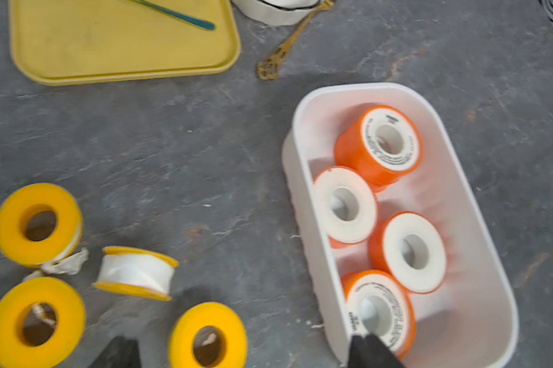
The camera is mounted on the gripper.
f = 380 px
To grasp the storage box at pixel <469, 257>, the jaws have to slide right.
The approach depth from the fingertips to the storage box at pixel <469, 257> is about 20.8cm.
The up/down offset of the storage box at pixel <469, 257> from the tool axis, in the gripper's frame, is 16.9cm down.
